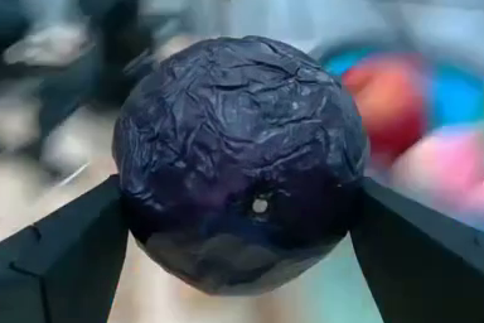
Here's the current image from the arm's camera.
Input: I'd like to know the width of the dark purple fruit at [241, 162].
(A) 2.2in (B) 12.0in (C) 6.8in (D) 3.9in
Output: A
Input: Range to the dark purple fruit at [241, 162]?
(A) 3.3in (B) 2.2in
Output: A
